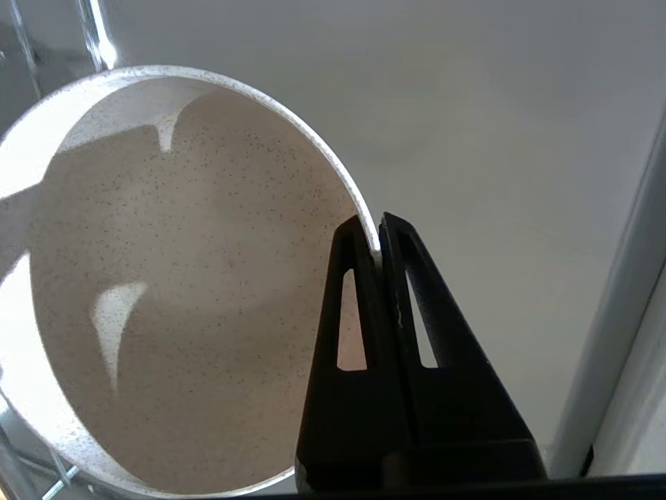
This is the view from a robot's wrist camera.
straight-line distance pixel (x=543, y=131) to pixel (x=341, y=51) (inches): 3.8
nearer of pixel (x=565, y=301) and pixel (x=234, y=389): pixel (x=234, y=389)
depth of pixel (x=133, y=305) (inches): 7.3
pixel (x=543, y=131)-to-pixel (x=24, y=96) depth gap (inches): 3.8
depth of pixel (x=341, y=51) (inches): 8.2
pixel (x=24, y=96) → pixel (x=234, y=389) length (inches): 9.7
